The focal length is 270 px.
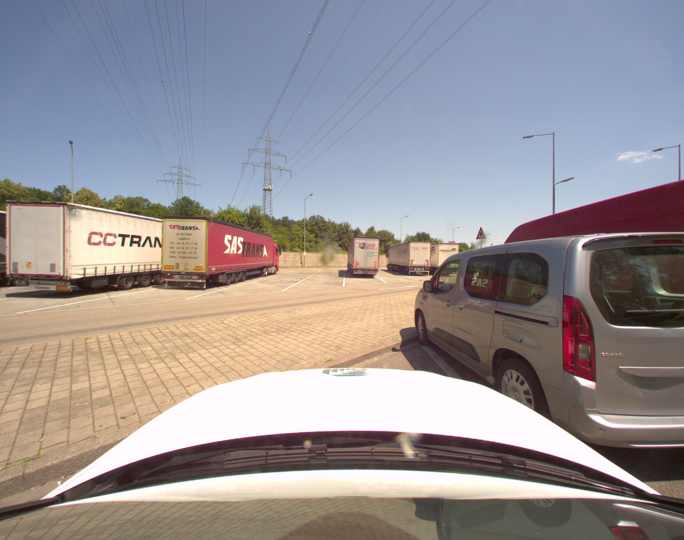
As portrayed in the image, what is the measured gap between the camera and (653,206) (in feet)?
11.7

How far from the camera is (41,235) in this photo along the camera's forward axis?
1136cm

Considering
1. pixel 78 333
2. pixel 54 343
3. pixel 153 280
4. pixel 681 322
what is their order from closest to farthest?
pixel 681 322 < pixel 54 343 < pixel 78 333 < pixel 153 280

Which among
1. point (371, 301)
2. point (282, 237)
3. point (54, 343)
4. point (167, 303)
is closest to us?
point (54, 343)

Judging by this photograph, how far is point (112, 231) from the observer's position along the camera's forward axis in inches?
532

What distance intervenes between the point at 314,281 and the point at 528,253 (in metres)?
20.5

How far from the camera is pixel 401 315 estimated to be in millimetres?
7560

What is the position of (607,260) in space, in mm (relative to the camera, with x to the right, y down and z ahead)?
(2196, -81, 2273)

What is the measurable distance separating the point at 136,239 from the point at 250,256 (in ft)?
26.0

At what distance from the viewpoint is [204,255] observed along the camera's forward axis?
14654 mm

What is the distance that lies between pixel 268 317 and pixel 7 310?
9.67m

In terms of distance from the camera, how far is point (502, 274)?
2.83m

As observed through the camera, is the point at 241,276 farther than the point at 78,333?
Yes

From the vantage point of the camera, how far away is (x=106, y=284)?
13336mm

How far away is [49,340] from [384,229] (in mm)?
72534

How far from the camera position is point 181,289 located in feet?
50.6

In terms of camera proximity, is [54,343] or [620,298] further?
[54,343]

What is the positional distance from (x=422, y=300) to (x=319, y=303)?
19.0ft

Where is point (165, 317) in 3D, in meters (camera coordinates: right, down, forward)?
(-4.99, 1.33, 7.74)

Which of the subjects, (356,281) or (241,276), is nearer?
(241,276)

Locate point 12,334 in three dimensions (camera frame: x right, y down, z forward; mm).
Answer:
(-7163, 1385, 5952)

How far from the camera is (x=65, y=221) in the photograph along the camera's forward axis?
445 inches

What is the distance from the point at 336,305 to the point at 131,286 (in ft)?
41.5
